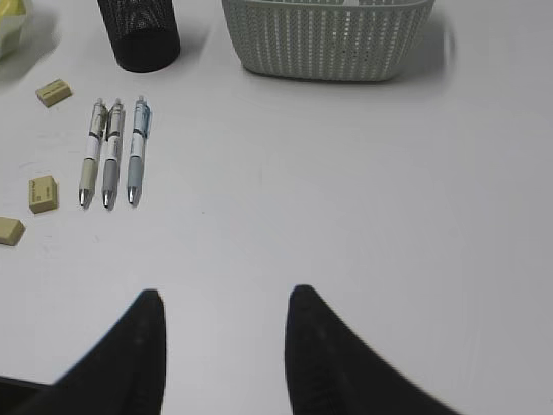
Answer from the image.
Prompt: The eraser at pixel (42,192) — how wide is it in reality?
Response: Close to 23 millimeters.

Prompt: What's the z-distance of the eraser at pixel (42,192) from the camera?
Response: It's roughly 438 millimeters from the lens.

